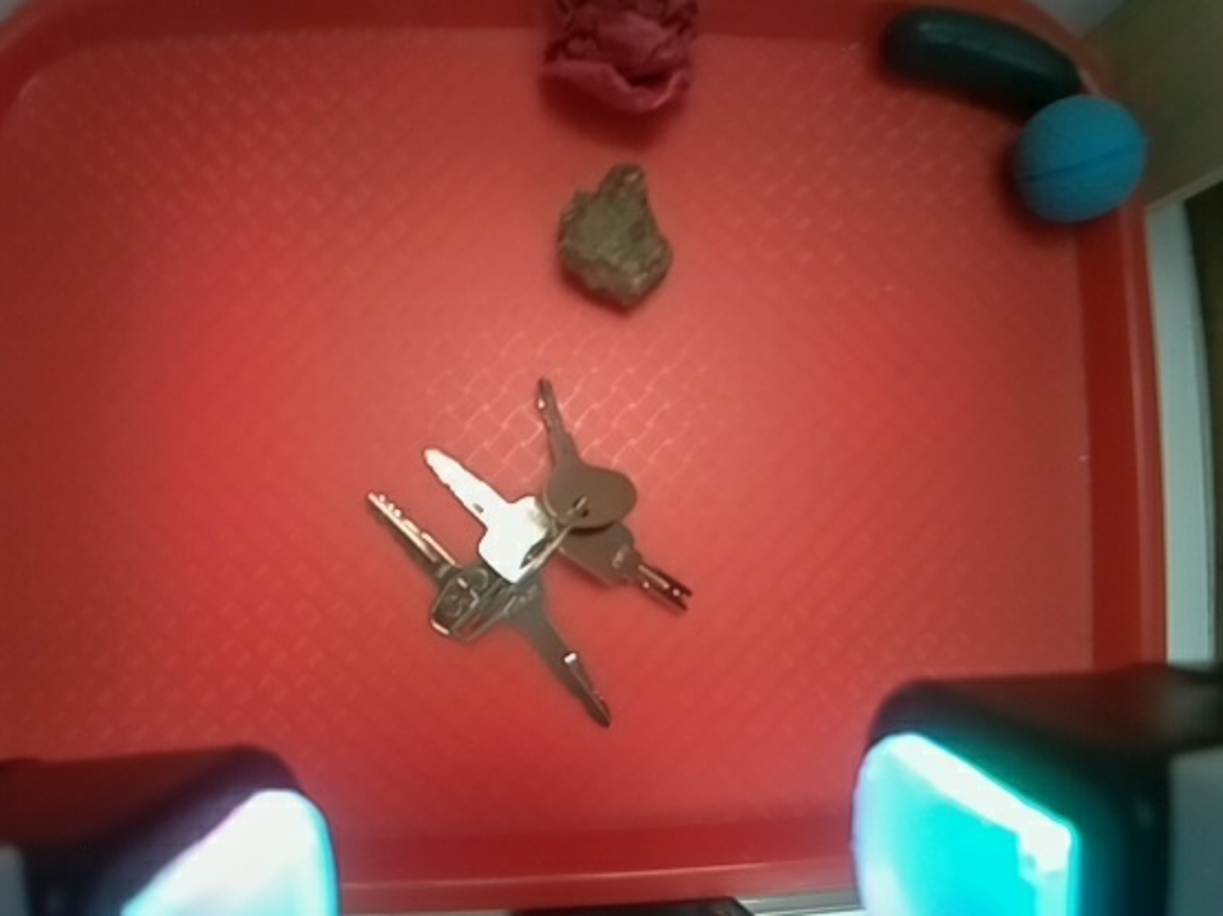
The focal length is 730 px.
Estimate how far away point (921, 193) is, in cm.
25.0
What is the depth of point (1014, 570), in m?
0.252
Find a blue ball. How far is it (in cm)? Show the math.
Location: (1078, 162)
Opposite edges: (1016, 158), (1144, 158)
Span in pixels = 1144 - 1016 = 128 px
Physical span ≈ 4.0 cm
Distance from the camera = focal length · physical span / span in pixels = 730 · 4.0 / 128 = 22.8 cm
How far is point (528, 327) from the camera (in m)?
0.237
